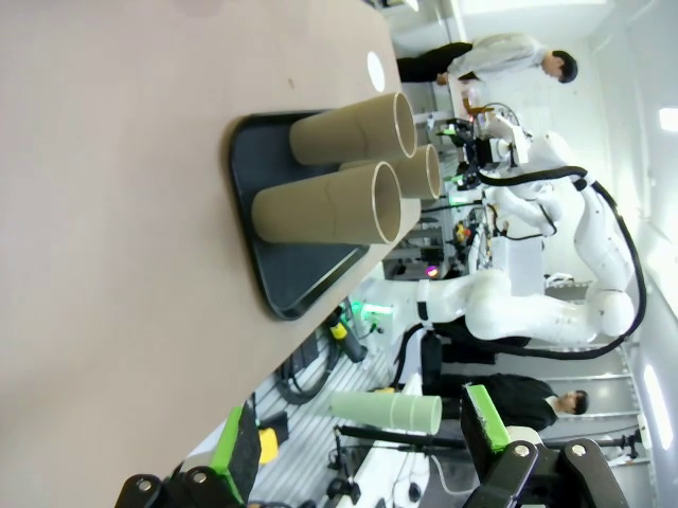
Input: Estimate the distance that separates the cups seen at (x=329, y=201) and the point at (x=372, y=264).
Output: Roughly 0.386 m in a straight line.
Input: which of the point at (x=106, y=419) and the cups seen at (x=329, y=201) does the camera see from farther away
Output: I'd go with the cups seen at (x=329, y=201).
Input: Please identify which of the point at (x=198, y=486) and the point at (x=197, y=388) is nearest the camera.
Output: That's the point at (x=198, y=486).
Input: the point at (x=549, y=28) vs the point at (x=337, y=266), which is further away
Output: The point at (x=549, y=28) is farther.
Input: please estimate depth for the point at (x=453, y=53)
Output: About 2.161 m from the camera.
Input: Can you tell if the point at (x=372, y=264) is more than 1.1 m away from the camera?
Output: Nope.
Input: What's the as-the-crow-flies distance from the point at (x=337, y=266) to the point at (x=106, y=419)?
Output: Best guess: 0.429 m.
